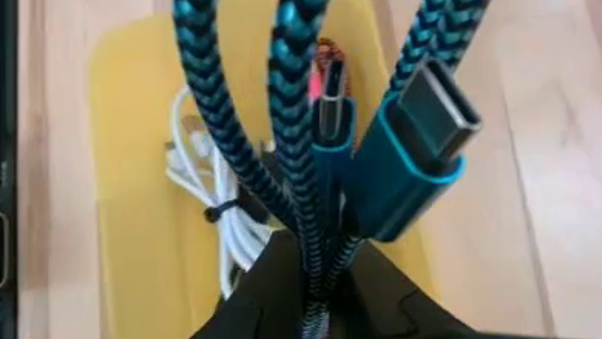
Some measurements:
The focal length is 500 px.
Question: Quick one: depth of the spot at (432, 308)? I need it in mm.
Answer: Approx. 71 mm.

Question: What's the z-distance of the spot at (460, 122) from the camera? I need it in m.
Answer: Approx. 0.064 m.

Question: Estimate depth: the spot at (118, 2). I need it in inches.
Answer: Approx. 12.1 in.

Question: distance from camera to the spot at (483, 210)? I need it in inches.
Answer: Approx. 9.5 in.

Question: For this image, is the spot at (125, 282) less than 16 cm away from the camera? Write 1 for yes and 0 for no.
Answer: 0

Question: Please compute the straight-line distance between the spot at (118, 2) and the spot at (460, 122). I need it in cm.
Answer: Approx. 29.7 cm.

